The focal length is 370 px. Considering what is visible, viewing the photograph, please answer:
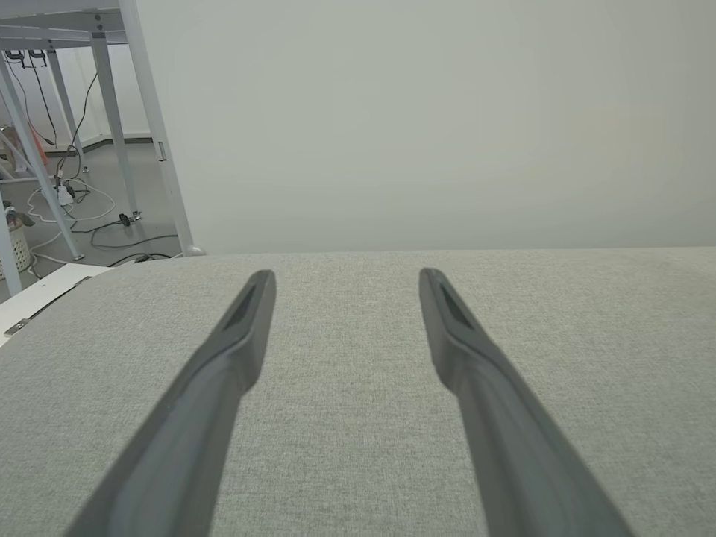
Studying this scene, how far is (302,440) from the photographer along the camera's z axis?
0.778ft

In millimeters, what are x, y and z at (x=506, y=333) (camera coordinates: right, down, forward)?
(126, 55, 319)

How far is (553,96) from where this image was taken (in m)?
0.56

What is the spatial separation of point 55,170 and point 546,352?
2690mm

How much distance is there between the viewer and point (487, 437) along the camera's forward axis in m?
0.07

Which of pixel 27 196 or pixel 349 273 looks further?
pixel 27 196

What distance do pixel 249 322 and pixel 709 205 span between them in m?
0.87

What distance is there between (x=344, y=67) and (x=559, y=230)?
47.6cm

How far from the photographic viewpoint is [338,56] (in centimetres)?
54.4

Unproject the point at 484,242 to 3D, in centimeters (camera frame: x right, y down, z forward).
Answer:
(23.8, -5.1, 70.0)

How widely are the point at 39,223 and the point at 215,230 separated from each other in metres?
1.35

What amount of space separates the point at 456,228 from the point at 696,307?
377mm

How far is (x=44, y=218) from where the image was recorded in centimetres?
152.9

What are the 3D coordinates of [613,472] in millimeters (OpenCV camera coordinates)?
(150, 120, 220)

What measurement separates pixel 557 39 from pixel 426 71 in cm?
18.9

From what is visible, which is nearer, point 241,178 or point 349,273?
point 349,273

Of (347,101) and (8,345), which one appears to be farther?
(347,101)

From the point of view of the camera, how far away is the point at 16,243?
1.10 meters

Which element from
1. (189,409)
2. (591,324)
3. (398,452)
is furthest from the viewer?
(591,324)

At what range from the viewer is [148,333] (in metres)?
0.33

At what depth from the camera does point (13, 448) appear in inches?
9.05

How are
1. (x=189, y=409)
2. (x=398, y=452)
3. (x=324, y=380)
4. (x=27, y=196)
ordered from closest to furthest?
1. (x=189, y=409)
2. (x=398, y=452)
3. (x=324, y=380)
4. (x=27, y=196)

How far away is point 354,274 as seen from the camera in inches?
16.25
